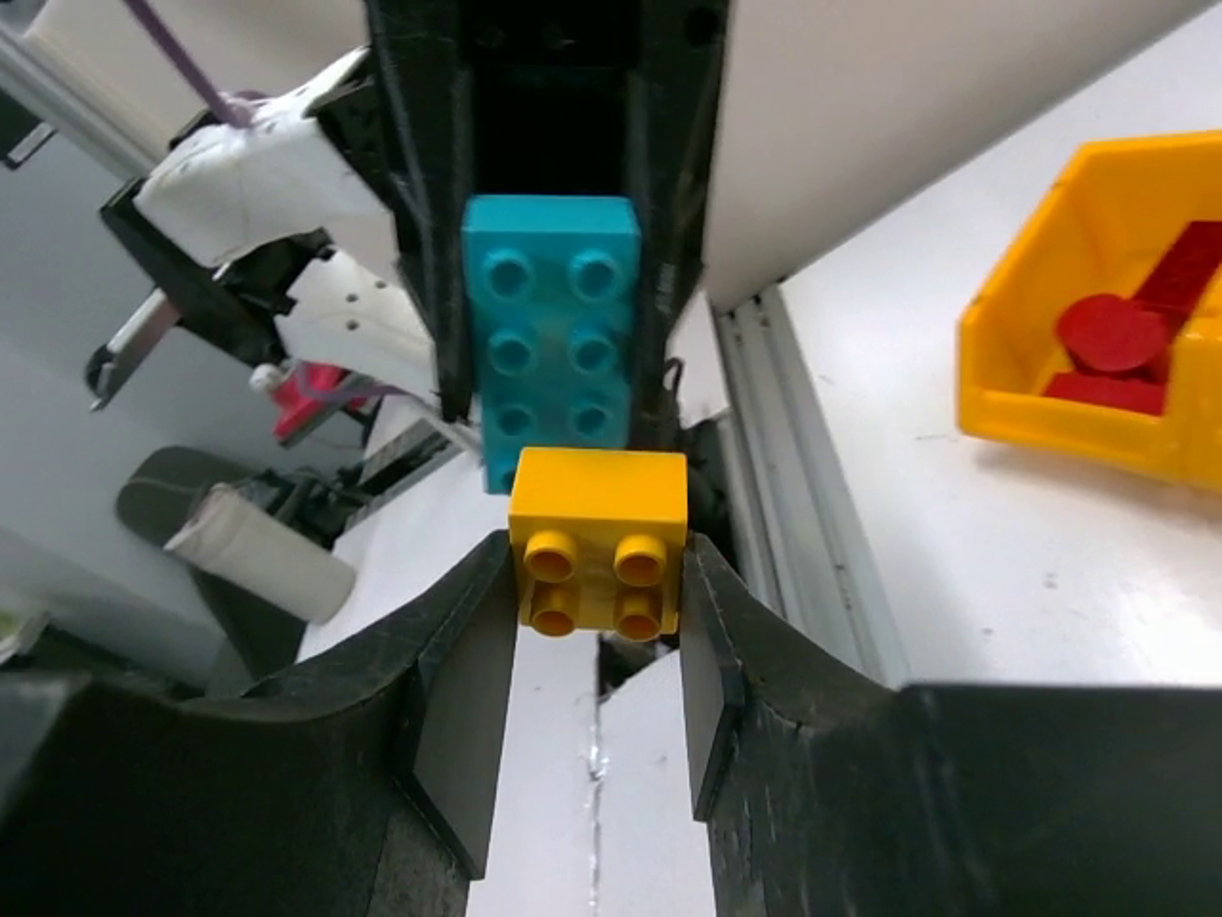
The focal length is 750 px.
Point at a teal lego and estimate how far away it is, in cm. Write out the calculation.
Pixel: (548, 262)
Endpoints: (474, 343), (627, 343)
Size in pixels = 627 - 474 = 153 px
Real size ≈ 3.0 cm
Distance = focal length * real size / size in pixels = 750 * 3.0 / 153 = 14.7 cm
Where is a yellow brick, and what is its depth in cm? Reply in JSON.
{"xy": [596, 514], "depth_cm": 13.0}
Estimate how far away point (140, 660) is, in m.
2.512
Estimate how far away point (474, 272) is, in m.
0.139
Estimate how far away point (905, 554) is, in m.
0.443
